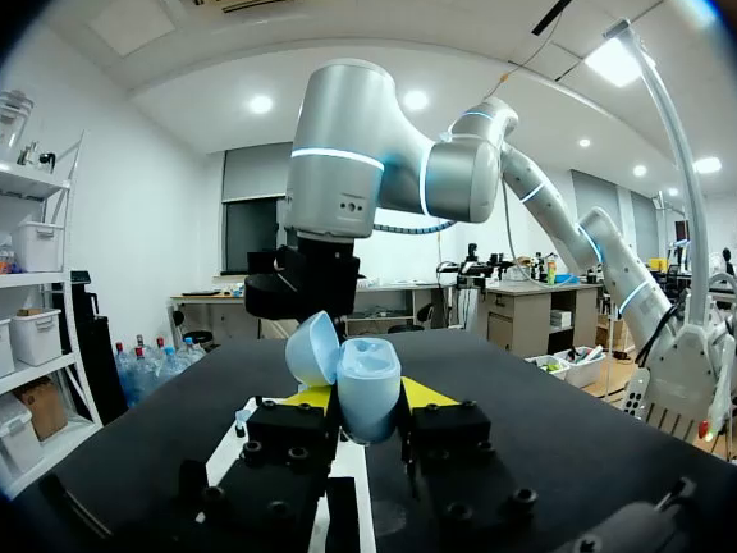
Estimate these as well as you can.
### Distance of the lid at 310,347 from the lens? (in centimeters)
10.0 centimeters

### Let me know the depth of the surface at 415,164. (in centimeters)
28.5 centimeters

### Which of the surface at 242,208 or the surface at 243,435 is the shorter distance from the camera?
the surface at 243,435

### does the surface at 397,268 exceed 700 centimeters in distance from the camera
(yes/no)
no

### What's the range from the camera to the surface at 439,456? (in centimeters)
6.6 centimeters

